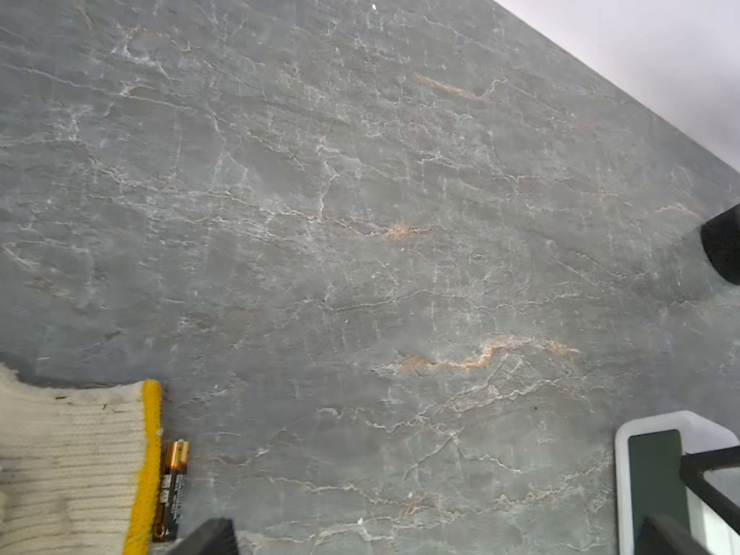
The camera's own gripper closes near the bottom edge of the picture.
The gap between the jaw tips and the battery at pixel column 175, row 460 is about 168 mm.
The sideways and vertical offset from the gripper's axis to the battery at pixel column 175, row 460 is 125 mm left and 68 mm down.
